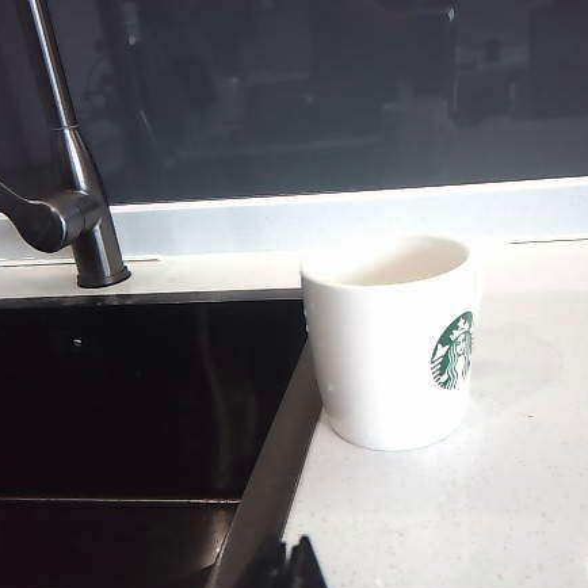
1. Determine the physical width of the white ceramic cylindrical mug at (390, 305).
The white ceramic cylindrical mug at (390, 305) is approximately 3.1 inches in width.
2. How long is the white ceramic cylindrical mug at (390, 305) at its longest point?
Tip to tip, the white ceramic cylindrical mug at (390, 305) measures about 4.4 inches.
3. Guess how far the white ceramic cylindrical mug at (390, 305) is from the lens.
The estimated depth of the white ceramic cylindrical mug at (390, 305) from the camera is 10.6 inches.
